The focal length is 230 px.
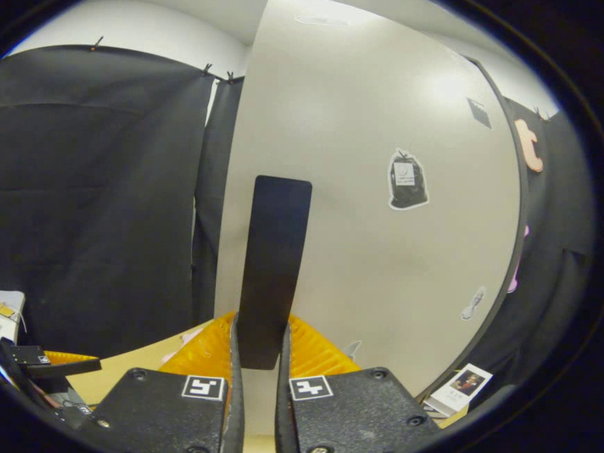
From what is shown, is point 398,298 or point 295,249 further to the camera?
point 398,298

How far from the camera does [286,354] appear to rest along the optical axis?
0.089m

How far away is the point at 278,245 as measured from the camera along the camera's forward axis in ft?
0.401

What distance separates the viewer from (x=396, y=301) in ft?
0.615

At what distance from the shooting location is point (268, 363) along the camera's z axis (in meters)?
0.124

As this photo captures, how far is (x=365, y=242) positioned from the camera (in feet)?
0.628

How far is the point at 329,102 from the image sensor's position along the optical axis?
184 millimetres

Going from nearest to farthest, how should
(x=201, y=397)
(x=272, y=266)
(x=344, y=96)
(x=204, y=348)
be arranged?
(x=201, y=397)
(x=204, y=348)
(x=272, y=266)
(x=344, y=96)

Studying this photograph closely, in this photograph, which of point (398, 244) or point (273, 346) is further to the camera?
point (398, 244)

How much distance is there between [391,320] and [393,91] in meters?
0.253

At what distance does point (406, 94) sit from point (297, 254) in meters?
0.210

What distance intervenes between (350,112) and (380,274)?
16.9 centimetres

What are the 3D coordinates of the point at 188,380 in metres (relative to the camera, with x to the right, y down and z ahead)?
(-0.036, 0.062, 0.053)

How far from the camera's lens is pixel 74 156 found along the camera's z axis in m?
0.223

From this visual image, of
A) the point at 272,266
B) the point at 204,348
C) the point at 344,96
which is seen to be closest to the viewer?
the point at 204,348

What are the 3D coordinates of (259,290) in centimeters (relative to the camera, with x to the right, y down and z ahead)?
(-2.3, 4.2, 12.2)

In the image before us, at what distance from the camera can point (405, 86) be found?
0.172 metres

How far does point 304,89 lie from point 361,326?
0.269 metres

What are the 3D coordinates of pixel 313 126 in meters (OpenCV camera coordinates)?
(0.015, -0.103, 0.187)

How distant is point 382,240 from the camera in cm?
18.9

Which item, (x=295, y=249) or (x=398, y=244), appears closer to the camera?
(x=295, y=249)

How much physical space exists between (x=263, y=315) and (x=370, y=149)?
17.0 cm

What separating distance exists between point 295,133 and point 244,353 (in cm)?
20.6
